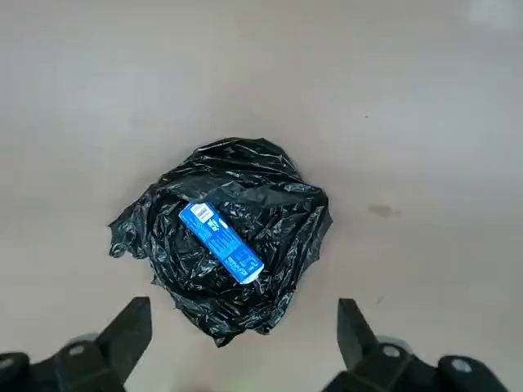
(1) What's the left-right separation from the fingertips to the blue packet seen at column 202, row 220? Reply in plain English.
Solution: The lateral shift required before the jaws line up with the blue packet is 105 mm left.
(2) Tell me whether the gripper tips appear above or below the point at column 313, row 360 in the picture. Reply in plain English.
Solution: In the picture, the gripper tips are above the point at column 313, row 360.
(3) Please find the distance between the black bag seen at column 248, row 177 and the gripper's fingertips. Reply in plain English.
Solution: The black bag lies roughly 428 mm from the fingertips.
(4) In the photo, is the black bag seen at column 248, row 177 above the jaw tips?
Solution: Yes.
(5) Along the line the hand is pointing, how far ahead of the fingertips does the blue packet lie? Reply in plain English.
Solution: The remaining forward travel before the fingers are even with the blue packet is 399 mm.
